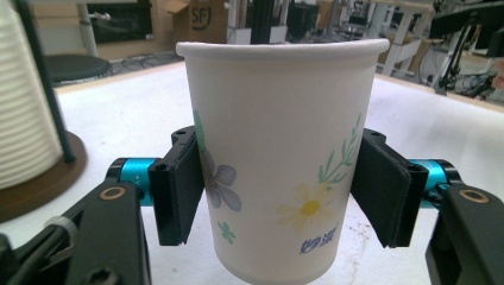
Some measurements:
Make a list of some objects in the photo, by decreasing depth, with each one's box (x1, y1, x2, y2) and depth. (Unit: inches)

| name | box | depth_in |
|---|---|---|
| cardboard box | [163, 0, 227, 44] | 93.4 |
| black round stool | [46, 55, 112, 86] | 36.7 |
| stack of paper cups | [0, 1, 62, 190] | 6.8 |

